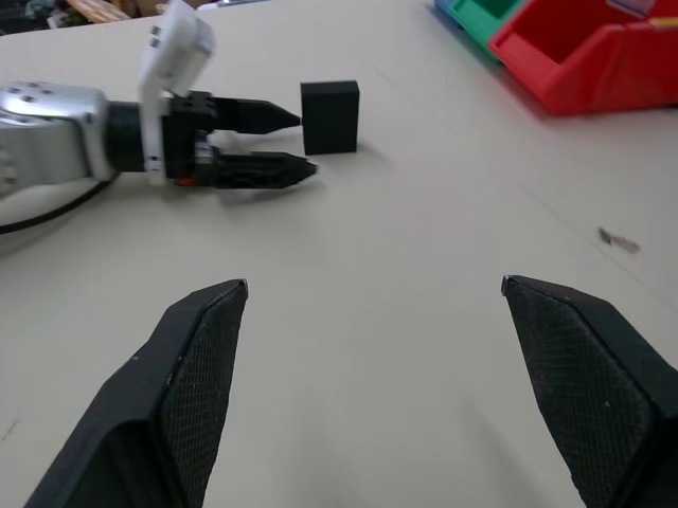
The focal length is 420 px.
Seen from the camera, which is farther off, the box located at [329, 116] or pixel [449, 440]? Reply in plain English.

That would be the box located at [329, 116].

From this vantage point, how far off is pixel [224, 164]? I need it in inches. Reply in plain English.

11.4 in.

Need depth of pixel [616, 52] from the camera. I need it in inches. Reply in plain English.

Its depth is about 13.5 in.

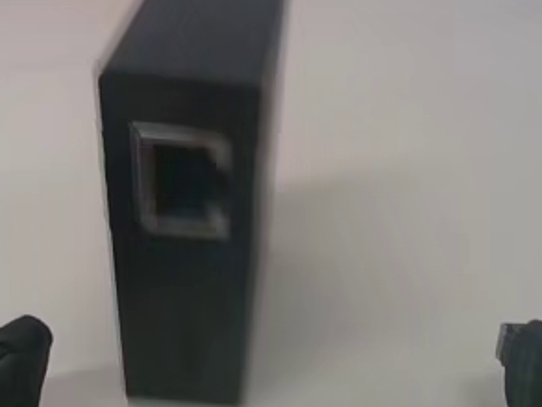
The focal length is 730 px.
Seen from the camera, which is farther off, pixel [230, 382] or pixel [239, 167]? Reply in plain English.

That would be pixel [230, 382].

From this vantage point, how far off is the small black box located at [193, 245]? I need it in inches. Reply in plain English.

3.7 in.

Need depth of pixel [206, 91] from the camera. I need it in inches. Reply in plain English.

Its depth is about 3.3 in.

